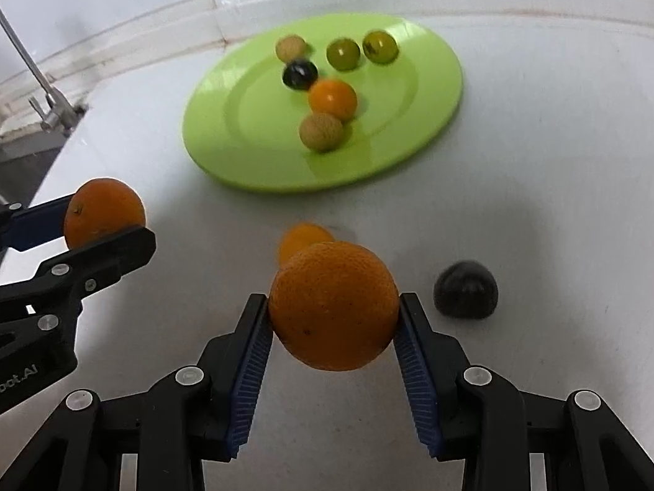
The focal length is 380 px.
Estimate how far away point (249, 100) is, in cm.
30.5
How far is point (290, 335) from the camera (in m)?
0.101
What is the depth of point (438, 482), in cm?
12.6
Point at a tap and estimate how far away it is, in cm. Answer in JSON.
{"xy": [63, 116], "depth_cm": 38.6}
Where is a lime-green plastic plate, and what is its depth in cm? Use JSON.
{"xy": [241, 116], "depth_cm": 29.3}
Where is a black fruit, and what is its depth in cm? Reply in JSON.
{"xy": [466, 290], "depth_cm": 15.6}
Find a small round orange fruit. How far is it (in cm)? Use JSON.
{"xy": [335, 296], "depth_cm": 9.7}
